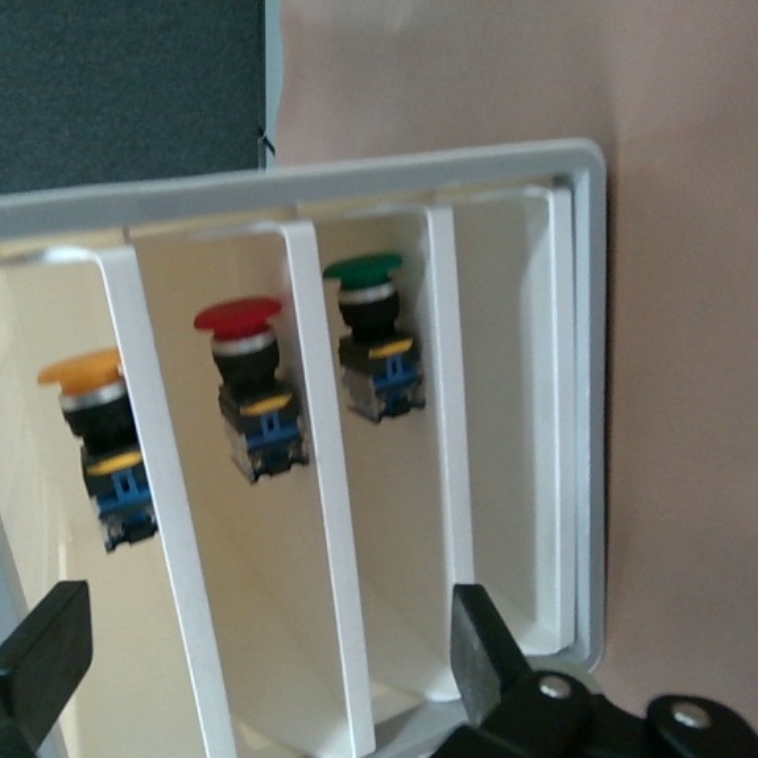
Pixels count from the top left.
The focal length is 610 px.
Question: how far forward must the claw go to be level with the button at [97, 427]
A: 0.054 metres
B: 0.080 metres
Answer: B

Question: What's the planar correction from the current tool axis to the button at [97, 427]?
A: left 0.074 metres, up 0.039 metres
B: left 0.074 metres, down 0.039 metres
C: right 0.074 metres, up 0.039 metres
D: right 0.074 metres, down 0.039 metres
Answer: A

